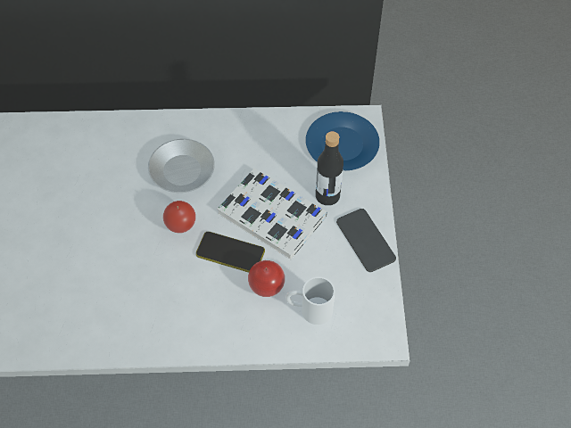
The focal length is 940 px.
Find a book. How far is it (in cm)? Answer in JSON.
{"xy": [272, 213], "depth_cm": 221.6}
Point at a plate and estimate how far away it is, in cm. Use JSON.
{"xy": [351, 138], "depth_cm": 235.9}
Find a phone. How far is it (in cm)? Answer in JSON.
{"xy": [366, 240], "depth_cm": 219.5}
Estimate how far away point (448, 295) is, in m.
3.053
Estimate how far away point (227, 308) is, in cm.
210.5
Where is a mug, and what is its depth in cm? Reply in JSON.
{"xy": [315, 295], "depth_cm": 211.0}
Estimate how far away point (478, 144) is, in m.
3.383
